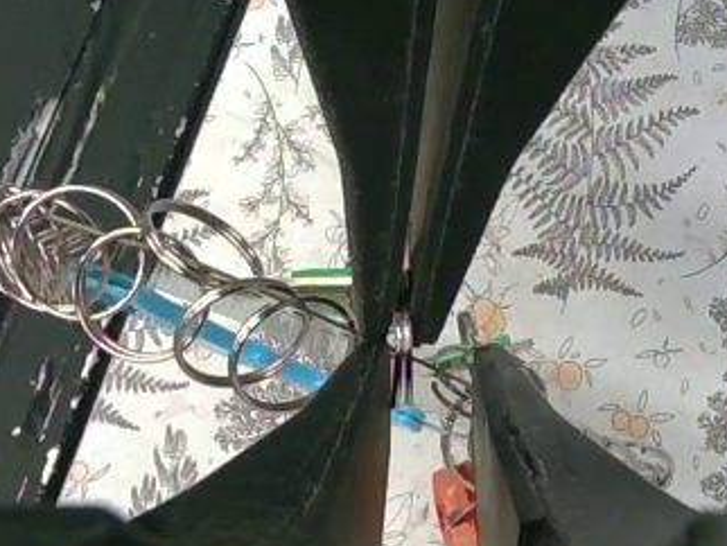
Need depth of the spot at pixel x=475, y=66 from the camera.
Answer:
Roughly 9.9 cm.
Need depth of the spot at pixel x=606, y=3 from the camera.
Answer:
Roughly 9.1 cm.
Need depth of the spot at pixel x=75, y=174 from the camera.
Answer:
Roughly 42.3 cm.
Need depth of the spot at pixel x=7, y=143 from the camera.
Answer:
Roughly 42.7 cm.
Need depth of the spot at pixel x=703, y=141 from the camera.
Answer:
Roughly 40.6 cm.
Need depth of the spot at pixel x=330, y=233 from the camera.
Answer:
Roughly 40.8 cm.
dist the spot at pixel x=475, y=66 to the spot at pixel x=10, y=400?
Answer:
35.3 cm
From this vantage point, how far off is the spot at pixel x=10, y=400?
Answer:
That's 40.0 cm.
